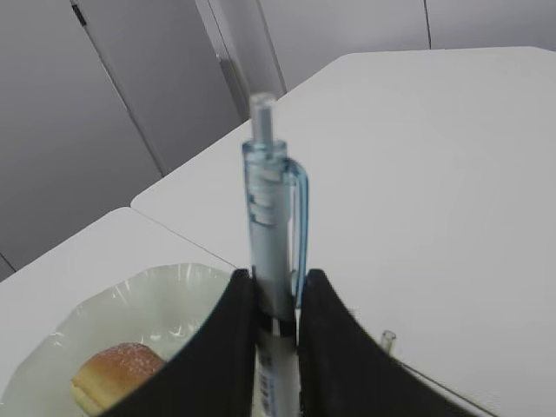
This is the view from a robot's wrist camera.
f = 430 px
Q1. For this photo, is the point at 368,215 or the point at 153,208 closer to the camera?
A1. The point at 368,215

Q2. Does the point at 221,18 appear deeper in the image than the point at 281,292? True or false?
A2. True

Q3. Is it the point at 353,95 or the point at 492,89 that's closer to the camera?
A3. The point at 492,89

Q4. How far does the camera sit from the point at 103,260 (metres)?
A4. About 0.595 m

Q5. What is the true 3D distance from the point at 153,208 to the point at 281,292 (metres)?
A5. About 0.600 m

